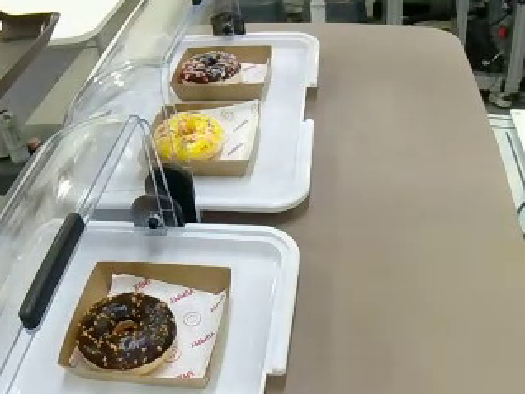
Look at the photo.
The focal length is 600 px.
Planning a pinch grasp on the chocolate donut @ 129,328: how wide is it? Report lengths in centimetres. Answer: 8.8
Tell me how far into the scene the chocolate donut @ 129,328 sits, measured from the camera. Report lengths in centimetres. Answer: 55.0
